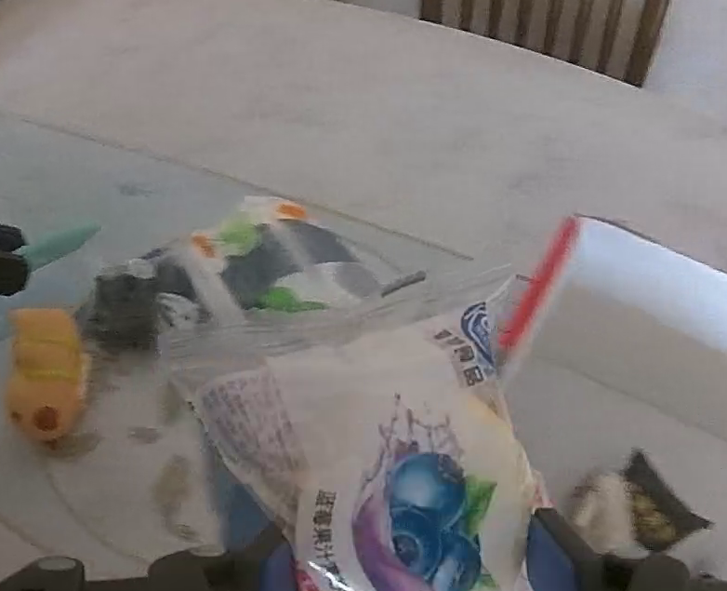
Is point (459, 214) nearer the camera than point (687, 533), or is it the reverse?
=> point (687, 533)
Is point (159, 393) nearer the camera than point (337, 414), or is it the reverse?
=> point (337, 414)
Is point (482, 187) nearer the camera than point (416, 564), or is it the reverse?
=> point (416, 564)
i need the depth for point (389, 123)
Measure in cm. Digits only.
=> 55.6
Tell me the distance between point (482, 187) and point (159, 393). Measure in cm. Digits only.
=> 27.2
